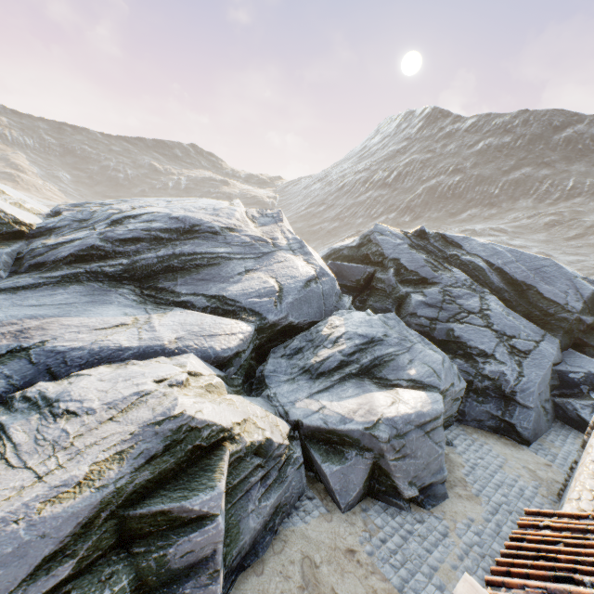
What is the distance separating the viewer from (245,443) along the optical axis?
6223 millimetres

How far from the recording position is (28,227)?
13789mm

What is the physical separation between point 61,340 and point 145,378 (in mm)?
3459

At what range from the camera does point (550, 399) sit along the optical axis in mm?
12898

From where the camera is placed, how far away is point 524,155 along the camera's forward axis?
242 feet

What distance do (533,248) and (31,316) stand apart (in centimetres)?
5799

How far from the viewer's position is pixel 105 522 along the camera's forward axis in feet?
13.5

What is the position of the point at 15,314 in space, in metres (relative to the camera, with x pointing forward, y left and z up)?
(8.87, 8.41, -0.51)

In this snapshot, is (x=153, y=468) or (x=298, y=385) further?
(x=298, y=385)

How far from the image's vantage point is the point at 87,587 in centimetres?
387

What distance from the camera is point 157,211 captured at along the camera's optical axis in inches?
582

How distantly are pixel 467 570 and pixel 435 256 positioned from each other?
14.2m

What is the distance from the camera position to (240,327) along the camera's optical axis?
31.5 feet

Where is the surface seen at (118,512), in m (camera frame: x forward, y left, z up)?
(4.27, 2.57, -3.10)

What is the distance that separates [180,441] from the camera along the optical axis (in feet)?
16.8

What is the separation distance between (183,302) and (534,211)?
76.6 meters

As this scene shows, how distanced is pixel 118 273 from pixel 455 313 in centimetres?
1468

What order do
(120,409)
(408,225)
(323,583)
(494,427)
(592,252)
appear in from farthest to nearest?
(408,225) > (592,252) > (494,427) > (323,583) > (120,409)

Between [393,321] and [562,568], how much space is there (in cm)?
938

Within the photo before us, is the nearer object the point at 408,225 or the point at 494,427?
the point at 494,427

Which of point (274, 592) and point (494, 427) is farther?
point (494, 427)

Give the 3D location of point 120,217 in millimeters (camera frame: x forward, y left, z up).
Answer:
(13898, 8274, 3713)

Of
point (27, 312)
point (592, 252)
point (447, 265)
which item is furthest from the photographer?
point (592, 252)
